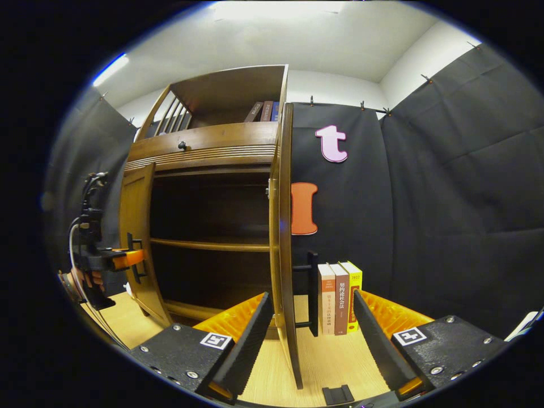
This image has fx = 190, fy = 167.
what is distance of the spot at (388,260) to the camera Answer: 856 millimetres
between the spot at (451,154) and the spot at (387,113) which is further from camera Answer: The spot at (387,113)
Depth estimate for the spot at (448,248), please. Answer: 498 millimetres
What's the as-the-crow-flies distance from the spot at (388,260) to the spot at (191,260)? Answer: 1123 millimetres
